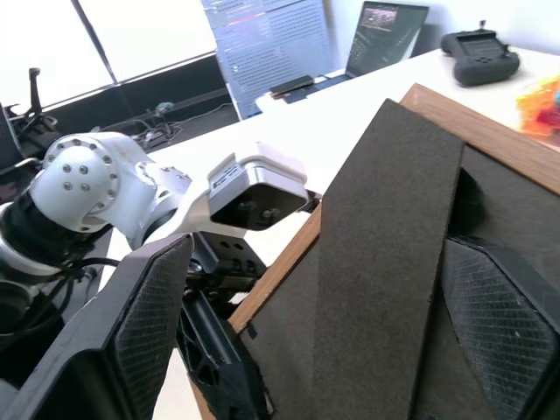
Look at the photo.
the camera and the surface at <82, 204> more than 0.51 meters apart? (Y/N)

N

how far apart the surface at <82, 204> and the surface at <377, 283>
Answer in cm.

19.9 centimeters

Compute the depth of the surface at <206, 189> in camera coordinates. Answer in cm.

17.5 centimeters

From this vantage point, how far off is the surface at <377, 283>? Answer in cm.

10.3 centimeters

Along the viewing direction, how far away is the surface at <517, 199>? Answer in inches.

3.7 inches

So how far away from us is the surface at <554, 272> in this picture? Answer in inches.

3.3 inches

